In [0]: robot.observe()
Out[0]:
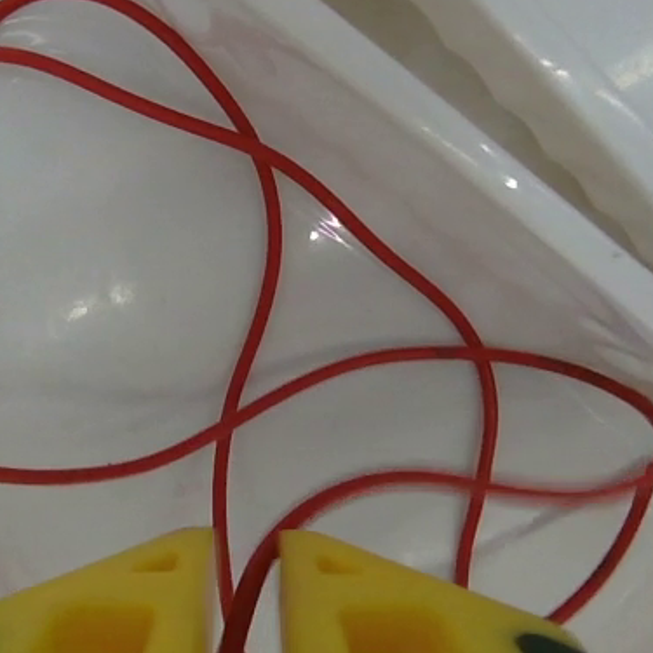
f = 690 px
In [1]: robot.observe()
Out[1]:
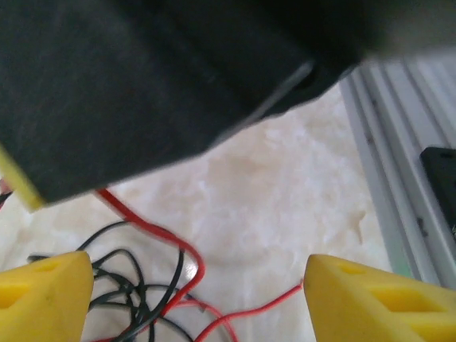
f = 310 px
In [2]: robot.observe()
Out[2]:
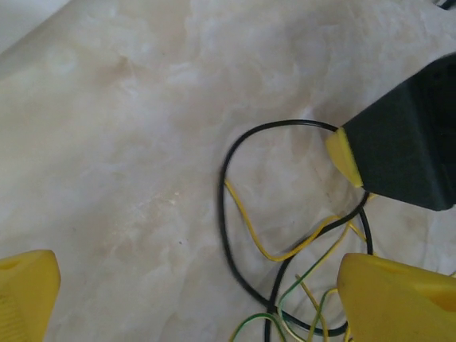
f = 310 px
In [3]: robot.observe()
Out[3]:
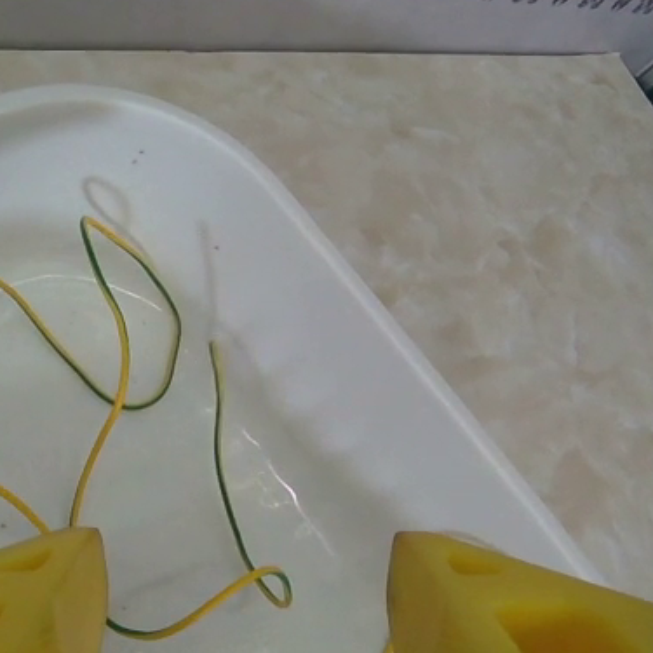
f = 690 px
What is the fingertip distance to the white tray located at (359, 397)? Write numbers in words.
nine centimetres
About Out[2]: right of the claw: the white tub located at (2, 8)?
no
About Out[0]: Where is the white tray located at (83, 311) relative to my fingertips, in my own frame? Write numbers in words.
four centimetres left, zero centimetres up, seven centimetres forward
